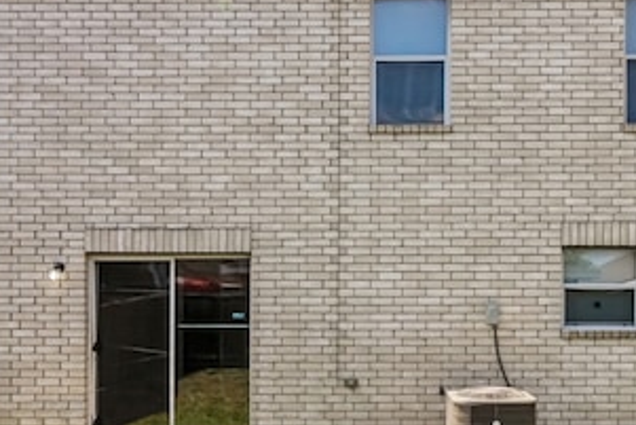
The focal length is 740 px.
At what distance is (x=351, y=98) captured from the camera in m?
8.18

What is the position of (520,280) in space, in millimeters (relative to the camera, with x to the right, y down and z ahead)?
(2218, 730, 8040)

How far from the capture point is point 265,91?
8232 mm

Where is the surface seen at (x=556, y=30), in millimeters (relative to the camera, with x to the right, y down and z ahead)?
(2650, -2019, 8064)

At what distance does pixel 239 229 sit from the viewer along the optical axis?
8.19 metres

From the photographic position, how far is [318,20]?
26.9ft

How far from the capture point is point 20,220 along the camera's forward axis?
8.34 m

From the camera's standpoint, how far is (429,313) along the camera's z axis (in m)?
8.10

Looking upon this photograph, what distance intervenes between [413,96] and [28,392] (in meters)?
5.34

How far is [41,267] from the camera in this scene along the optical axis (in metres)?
8.33

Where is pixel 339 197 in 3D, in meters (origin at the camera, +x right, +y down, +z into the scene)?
(0.24, -0.17, 8.16)

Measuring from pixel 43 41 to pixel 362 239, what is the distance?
4173 mm

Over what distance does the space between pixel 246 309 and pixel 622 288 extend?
164 inches

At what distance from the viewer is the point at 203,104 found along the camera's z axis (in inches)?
325

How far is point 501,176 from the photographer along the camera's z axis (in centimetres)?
808

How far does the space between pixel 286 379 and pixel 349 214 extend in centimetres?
192

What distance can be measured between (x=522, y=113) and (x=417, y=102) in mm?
1172

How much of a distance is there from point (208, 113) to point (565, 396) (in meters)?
4.98
